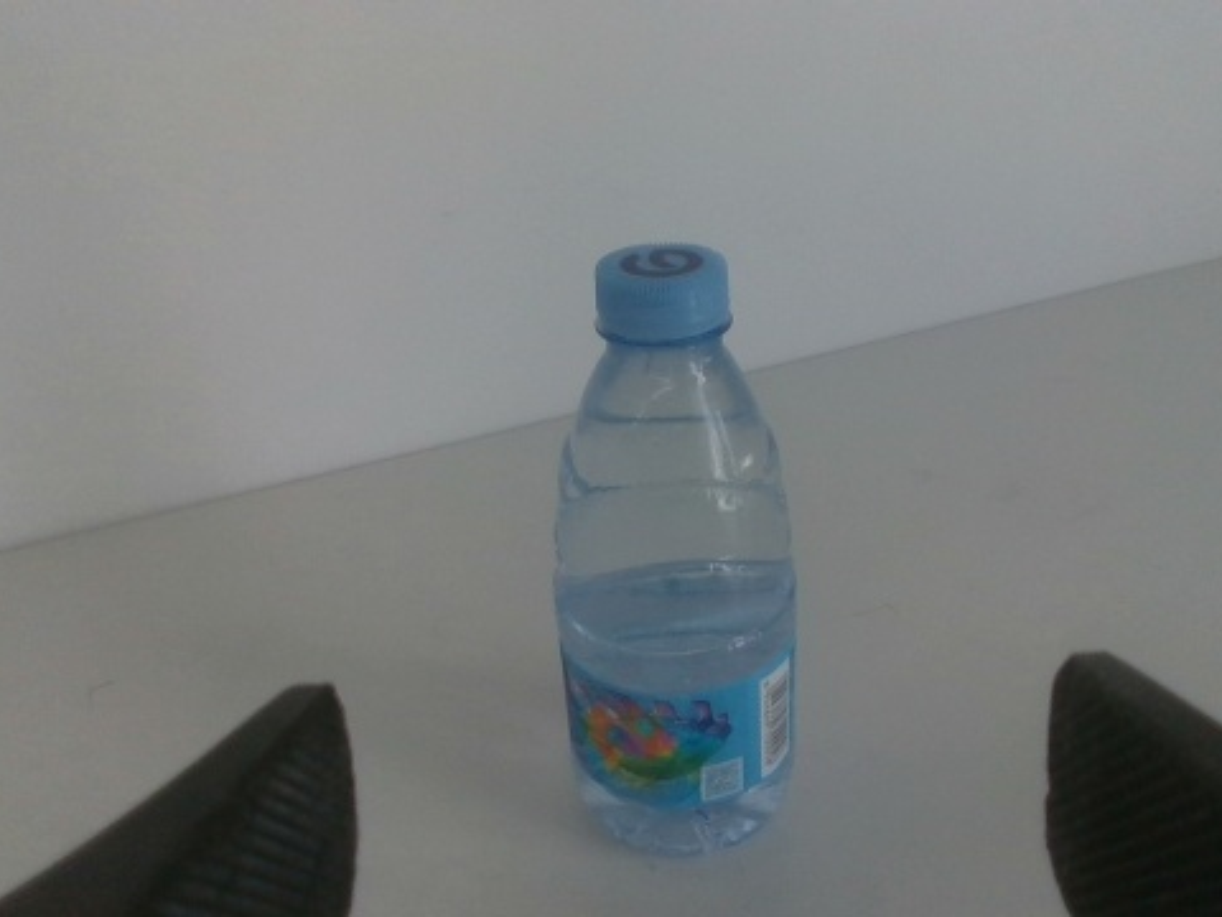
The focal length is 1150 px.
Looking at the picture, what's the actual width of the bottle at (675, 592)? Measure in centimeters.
6.3 cm.
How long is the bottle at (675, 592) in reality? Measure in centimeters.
17.3 cm.
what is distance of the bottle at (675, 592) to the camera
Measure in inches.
11.6 in.
